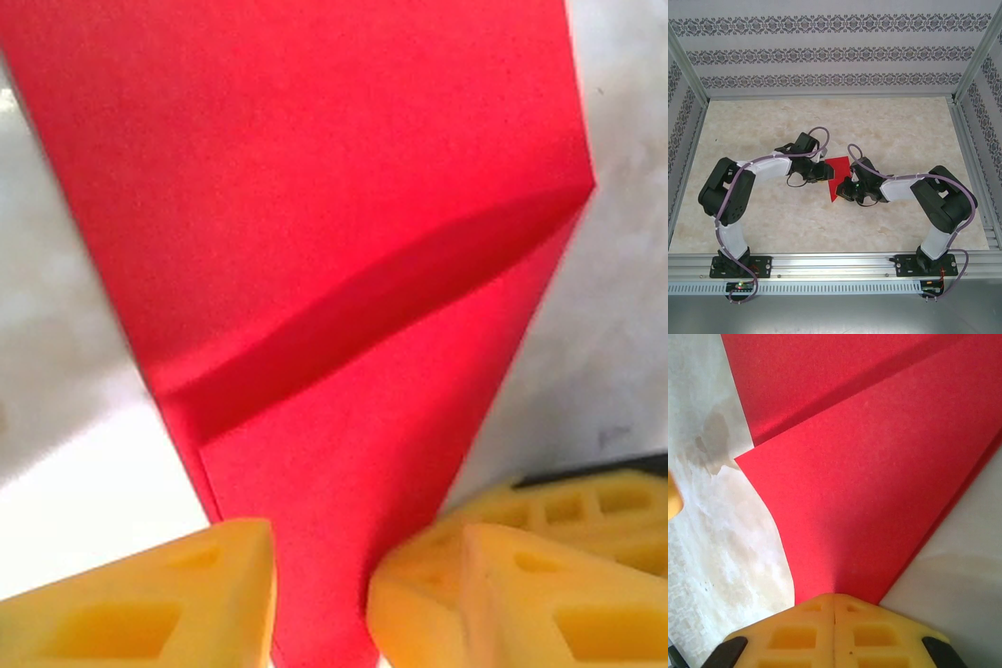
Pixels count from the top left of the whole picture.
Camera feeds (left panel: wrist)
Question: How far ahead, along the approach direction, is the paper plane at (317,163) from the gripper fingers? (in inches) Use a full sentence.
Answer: The remaining forward travel before the fingers are even with the paper plane at (317,163) is 2 in.

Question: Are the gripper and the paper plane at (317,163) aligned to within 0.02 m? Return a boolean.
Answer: false

